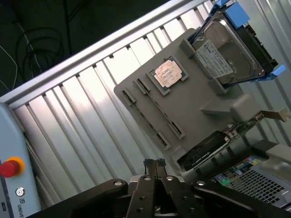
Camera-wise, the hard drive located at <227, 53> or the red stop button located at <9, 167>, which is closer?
Out of the hard drive located at <227, 53> and the red stop button located at <9, 167>, closest to the camera is the hard drive.
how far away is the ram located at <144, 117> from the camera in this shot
The ram located at <144, 117> appears at a camera distance of 36.1 centimetres.
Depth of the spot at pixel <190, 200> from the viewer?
Measured from the camera, the spot at pixel <190, 200> is 8.2 centimetres away.
